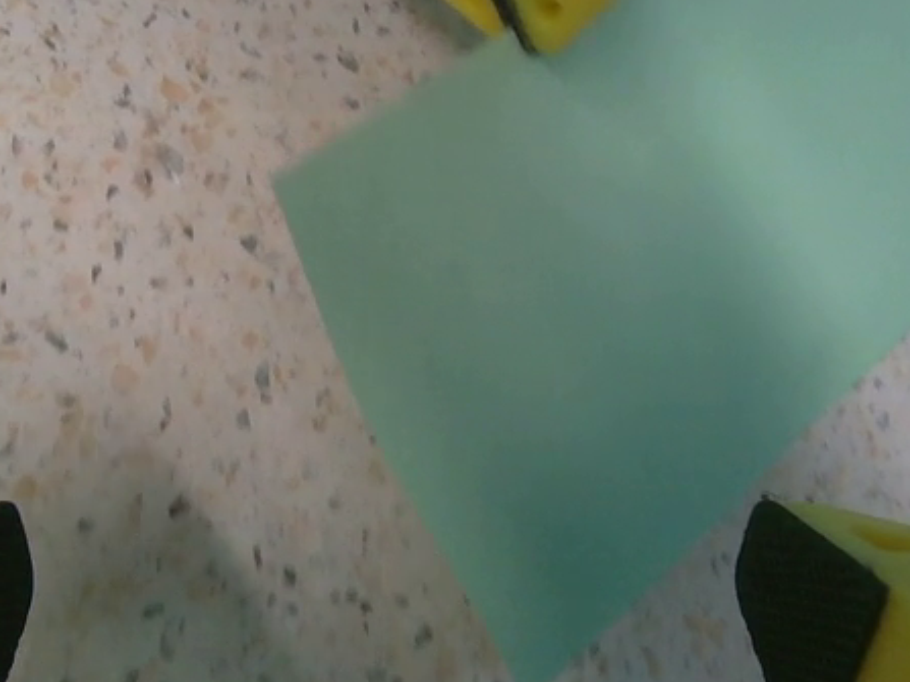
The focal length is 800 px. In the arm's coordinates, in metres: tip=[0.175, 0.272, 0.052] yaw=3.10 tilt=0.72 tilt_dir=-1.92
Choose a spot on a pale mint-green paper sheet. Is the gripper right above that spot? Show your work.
Pale mint-green paper sheet: at (605, 265)
Going straight down, the gripper lands at: (316, 510)
Gap right in the image ~ 0.055 m
Gap up in the image ~ 0.043 m
Image right, in the arm's axes = (cos(yaw), sin(yaw)) = (cos(3.10), sin(3.10)) = (-0.999, 0.042)
Image up, in the arm's axes = (-sin(yaw), cos(yaw)) = (-0.042, -0.999)
Move = gap right * image right + gap up * image up = 0.055 * (-0.999, 0.042) + 0.043 * (-0.042, -0.999) = (-0.057, -0.041) m
Target = tip + move = (0.175, 0.272) + (-0.057, -0.041) = (0.118, 0.231) m
Length of the move = sqrt((-0.057)**2 + (-0.041)**2) = 0.070 m
Lined up (within 0.02 m)? 0.070 >= 0.02, so no
